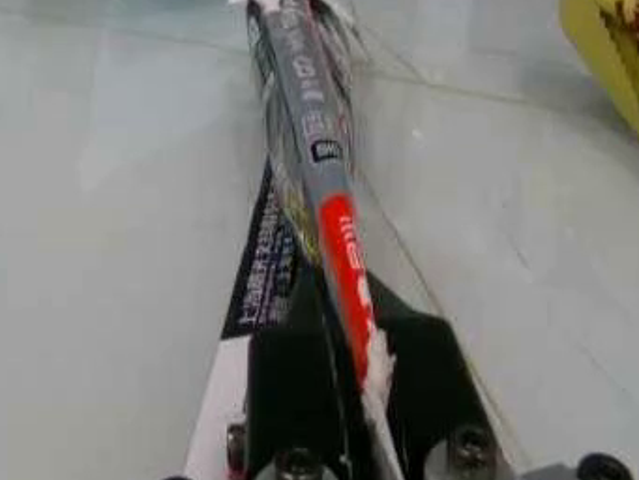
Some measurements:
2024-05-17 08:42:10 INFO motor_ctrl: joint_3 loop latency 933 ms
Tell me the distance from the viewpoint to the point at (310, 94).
5.6 in.
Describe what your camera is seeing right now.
I see my dark gripper at the bottom of the view over a pale, glossy tiled surface, with a crumpled grey, red and black printed wrapper at its jaws and part of a yellow object at the upper right.
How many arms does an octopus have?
Eight arms
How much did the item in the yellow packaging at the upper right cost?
I can't tell its price from the photo.
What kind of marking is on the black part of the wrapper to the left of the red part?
It has lines of small, pale printed text.
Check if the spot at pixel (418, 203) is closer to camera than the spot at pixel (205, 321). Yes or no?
No.
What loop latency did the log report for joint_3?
933 ms
